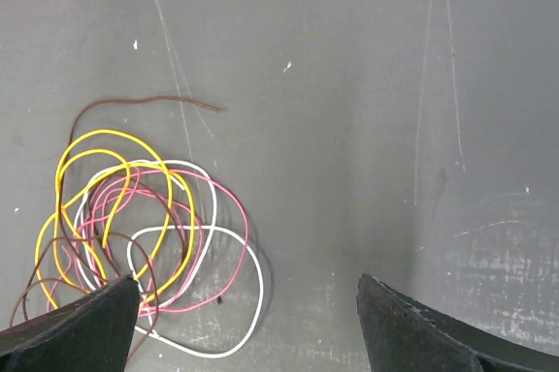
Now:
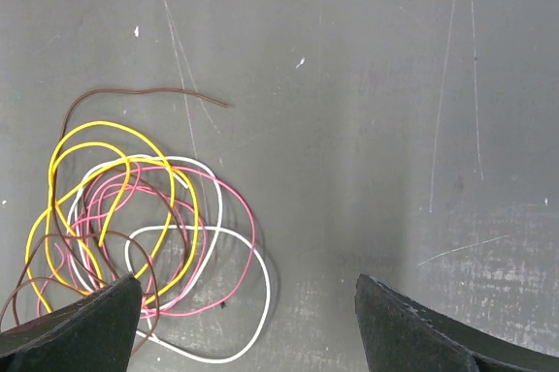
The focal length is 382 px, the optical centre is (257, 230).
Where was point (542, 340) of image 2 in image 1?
[530, 327]
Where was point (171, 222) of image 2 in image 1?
[169, 223]
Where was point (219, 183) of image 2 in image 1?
[214, 184]
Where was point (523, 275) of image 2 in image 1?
[508, 263]
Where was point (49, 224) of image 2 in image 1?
[57, 227]
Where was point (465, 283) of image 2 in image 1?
[451, 273]
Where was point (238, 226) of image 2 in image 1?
[232, 224]
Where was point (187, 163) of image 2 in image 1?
[184, 166]
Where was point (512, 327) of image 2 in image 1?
[499, 316]
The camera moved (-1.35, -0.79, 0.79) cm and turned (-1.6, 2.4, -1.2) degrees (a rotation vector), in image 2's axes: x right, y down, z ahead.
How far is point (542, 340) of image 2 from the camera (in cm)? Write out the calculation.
Match in image 1: (530, 327)
Lens distortion: small
With the camera's turn undone = (530, 327) rotated by (1.6, -2.4, 1.2) degrees = (503, 318)
Parallax in x = 503 − 542 = -39 px
Pixels from centre = 503 − 257 = 246 px
Depth = (focal length × move right − pixels from centre × move ahead) / parallax = (382 × (-1.35) − 246 × 0.79) / (-39) = (-515.7 − 194.34) / (-39) = -710.04 / (-39) = 18.2 cm
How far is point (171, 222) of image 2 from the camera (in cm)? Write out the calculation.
Match in image 1: (169, 223)
Lens distortion: small
With the camera's turn undone = (169, 223) rotated by (1.6, -2.4, 1.2) degrees = (152, 210)
Parallax in x = 152 − 171 = -19 px
Pixels from centre = 152 − 257 = -105 px
Depth = (focal length × move right − pixels from centre × move ahead) / parallax = (382 × (-1.35) − (-105) × 0.79) / (-19) = (-515.7 − (-82.95)) / (-19) = -432.75 / (-19) = 22.8 cm
